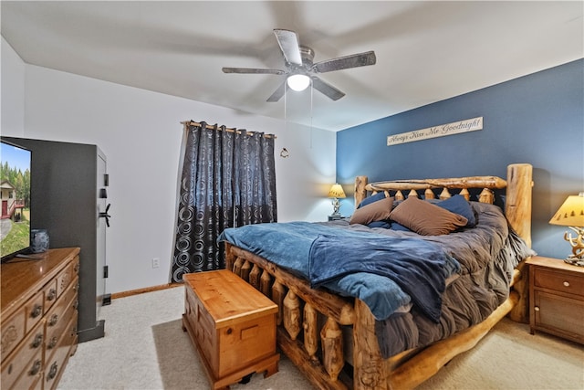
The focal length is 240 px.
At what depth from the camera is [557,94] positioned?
7.59 feet

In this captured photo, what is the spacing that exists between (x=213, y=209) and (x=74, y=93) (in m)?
1.90

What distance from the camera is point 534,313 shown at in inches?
80.4

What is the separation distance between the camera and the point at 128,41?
2.01 metres

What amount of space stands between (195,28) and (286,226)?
1788 millimetres

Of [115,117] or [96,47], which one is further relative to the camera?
[115,117]

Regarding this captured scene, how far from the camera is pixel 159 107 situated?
9.99ft

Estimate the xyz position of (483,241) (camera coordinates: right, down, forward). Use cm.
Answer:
(146, 36, 187)

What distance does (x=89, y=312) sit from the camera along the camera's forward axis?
191cm

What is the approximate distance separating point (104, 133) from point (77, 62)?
702 millimetres

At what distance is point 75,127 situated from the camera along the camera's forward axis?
8.47 ft

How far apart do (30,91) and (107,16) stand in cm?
142

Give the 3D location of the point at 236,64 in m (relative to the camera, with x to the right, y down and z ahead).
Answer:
(-0.53, -1.26, 2.36)

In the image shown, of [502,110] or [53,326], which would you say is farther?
[502,110]

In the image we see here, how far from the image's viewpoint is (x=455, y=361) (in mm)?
1709

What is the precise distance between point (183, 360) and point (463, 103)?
385 centimetres

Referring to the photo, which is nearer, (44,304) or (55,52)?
(44,304)

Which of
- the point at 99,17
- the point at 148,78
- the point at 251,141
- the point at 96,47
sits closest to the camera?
the point at 99,17

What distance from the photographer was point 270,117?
3.93m

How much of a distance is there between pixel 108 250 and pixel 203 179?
1312 millimetres

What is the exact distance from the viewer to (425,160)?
3354 millimetres

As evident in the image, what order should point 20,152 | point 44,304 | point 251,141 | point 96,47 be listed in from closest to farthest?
point 44,304 < point 20,152 < point 96,47 < point 251,141

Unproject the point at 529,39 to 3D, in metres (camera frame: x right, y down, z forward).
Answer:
(1.88, -1.23, 1.94)
